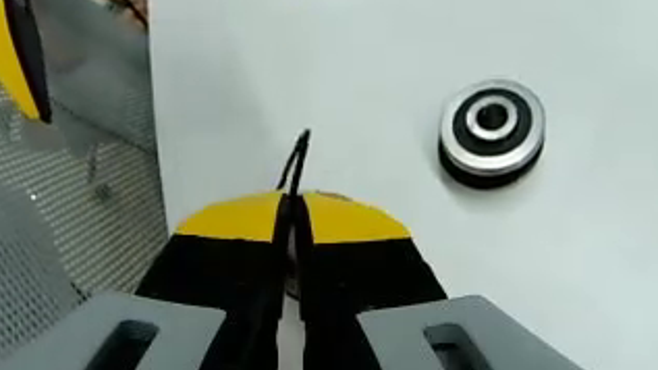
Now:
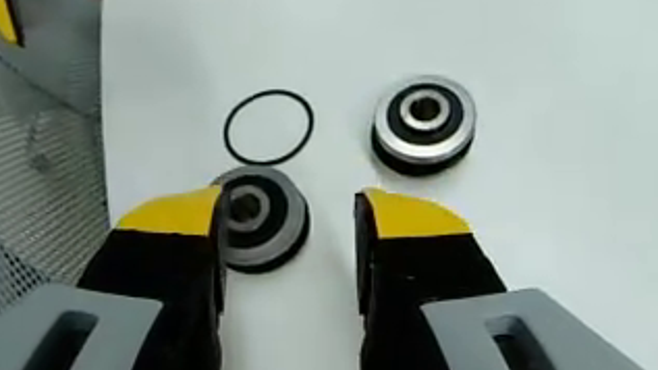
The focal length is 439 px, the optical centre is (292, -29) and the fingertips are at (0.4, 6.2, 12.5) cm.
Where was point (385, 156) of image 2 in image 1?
[453, 171]
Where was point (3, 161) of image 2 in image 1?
[64, 192]
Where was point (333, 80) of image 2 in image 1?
[390, 96]
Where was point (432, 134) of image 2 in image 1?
[501, 143]
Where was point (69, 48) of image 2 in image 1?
[121, 82]
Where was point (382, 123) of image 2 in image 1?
[449, 136]
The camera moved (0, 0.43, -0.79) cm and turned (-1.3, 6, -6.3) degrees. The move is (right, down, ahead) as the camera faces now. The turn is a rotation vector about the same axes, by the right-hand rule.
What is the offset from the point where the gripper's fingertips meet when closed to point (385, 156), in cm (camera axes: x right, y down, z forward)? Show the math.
Match in image 1: (453, 171)
Lens distortion: too large to triangulate
Depth by eye ~ 16.0 cm
Right of the camera ~ 3.7 cm
Down from the camera ~ 7.3 cm
Offset = (right, down, depth) - fingertips = (3.7, 7.3, 16.0) - (0.4, 6.2, 12.5) = (3.3, 1.1, 3.5) cm
Between the fingers? no
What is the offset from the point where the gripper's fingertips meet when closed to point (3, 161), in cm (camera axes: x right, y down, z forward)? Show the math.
Match in image 1: (64, 192)
Lens distortion: too large to triangulate
Depth by eye ~ 16.8 cm
Right of the camera ~ -14.3 cm
Down from the camera ~ 9.4 cm
Offset = (right, down, depth) - fingertips = (-14.3, 9.4, 16.8) - (0.4, 6.2, 12.5) = (-14.7, 3.2, 4.3) cm
Between the fingers? no
